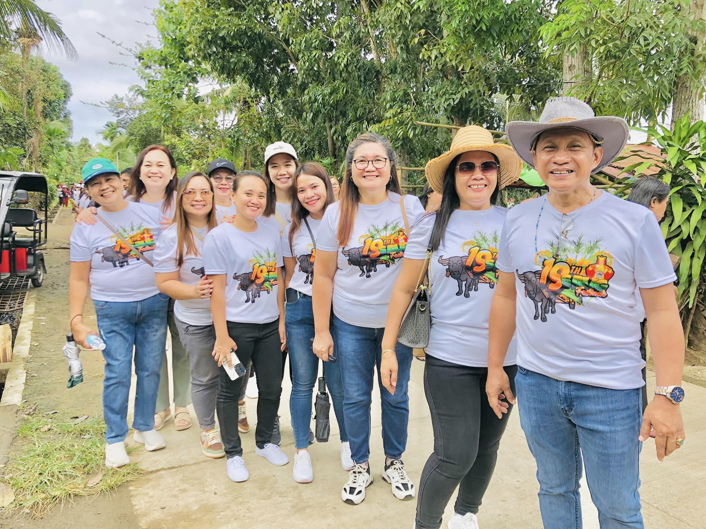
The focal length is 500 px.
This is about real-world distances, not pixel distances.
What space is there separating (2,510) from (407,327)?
2.44 m

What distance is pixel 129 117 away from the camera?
31.4 metres

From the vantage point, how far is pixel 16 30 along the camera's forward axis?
44.7 feet

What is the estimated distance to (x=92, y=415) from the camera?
3.96 meters

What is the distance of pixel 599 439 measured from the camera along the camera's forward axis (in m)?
1.65

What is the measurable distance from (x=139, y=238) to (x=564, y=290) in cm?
266

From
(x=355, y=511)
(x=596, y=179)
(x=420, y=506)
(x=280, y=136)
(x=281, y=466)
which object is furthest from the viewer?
(x=280, y=136)

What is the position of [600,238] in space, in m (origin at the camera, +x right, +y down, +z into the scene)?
(0.80, -0.08, 1.62)

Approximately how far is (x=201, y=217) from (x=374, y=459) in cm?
198

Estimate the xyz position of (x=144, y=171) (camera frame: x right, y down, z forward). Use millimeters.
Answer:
(-1465, -657, 3508)

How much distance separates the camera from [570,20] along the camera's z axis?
533 centimetres

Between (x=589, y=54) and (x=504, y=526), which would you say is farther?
(x=589, y=54)

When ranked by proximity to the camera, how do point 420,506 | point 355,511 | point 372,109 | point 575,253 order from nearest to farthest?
1. point 575,253
2. point 420,506
3. point 355,511
4. point 372,109

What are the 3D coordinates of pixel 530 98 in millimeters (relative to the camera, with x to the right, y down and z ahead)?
(3166, -2957, 8875)

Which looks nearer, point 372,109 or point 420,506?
point 420,506

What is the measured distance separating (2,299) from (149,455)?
6.80 meters

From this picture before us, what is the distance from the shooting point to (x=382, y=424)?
2965 millimetres

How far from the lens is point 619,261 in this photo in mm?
1581

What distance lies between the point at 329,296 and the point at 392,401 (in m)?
0.68

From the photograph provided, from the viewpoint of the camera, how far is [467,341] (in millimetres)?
2123

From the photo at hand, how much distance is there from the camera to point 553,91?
8.64m

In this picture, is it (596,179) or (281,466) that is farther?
(596,179)

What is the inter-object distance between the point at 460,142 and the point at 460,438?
50.6 inches
